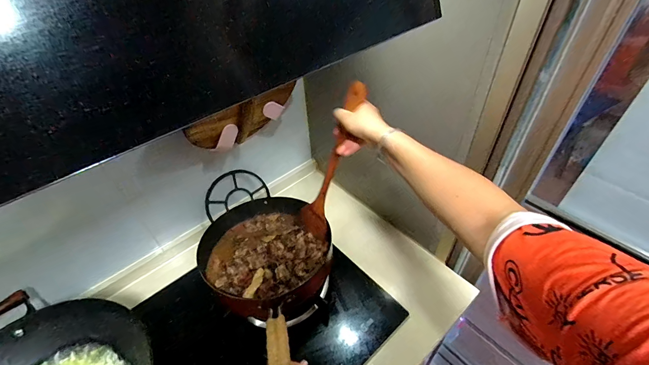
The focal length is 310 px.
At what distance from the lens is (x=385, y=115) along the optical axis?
69.3 centimetres

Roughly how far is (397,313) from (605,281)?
0.495 meters

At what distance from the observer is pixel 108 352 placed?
576mm

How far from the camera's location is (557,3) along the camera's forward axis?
394 mm

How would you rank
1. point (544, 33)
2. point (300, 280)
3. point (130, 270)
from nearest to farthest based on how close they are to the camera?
point (544, 33), point (300, 280), point (130, 270)

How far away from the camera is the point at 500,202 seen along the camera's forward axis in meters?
0.388

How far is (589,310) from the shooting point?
0.762 ft

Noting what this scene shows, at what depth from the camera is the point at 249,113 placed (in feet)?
2.261

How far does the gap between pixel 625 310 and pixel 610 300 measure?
0.033ft

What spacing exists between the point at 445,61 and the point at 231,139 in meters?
0.471

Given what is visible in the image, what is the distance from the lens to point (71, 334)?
587mm

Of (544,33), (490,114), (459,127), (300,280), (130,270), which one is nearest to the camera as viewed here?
(544,33)

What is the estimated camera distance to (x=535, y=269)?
0.302m

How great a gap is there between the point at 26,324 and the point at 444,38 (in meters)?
0.882

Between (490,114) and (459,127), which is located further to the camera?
(459,127)

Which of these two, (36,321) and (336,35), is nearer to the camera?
(336,35)

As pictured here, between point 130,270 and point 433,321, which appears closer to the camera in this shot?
point 433,321

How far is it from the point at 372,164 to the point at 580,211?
0.455 meters

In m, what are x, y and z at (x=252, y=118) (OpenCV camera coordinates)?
(-0.163, -0.145, 0.711)

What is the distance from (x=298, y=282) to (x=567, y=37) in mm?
585

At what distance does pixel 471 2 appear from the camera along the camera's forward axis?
0.432 metres

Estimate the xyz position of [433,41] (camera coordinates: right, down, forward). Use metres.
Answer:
(0.178, -0.229, 0.510)

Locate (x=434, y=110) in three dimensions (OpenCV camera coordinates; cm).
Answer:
(20.6, -13.5, 59.0)
